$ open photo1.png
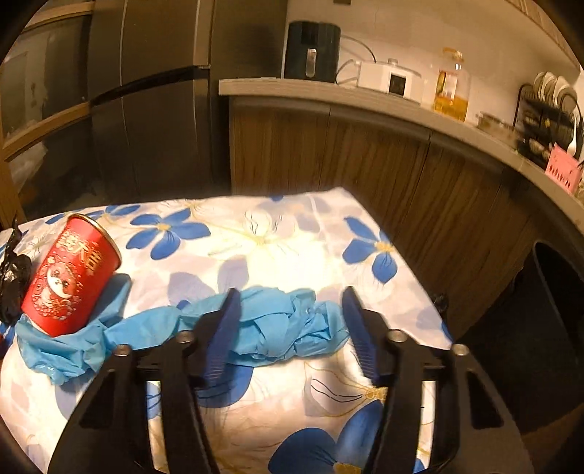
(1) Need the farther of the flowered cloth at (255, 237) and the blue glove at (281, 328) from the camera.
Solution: flowered cloth
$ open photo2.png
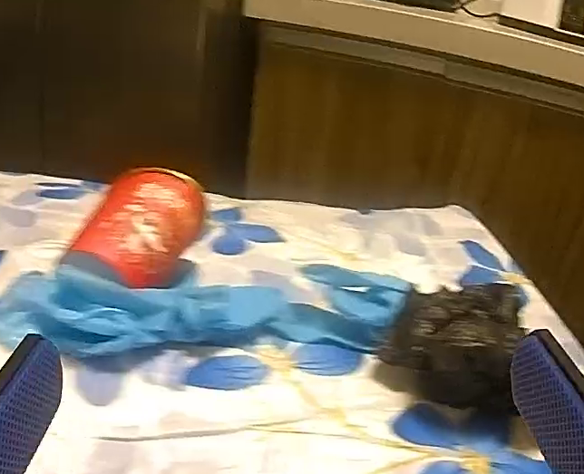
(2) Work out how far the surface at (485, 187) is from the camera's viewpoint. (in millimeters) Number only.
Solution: 858
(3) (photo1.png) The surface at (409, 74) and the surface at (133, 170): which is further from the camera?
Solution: surface at (133, 170)
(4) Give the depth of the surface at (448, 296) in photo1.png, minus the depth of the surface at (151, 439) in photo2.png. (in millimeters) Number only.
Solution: 561
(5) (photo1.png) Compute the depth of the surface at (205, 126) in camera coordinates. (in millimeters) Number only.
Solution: 576
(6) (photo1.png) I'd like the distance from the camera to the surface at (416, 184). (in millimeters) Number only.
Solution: 584
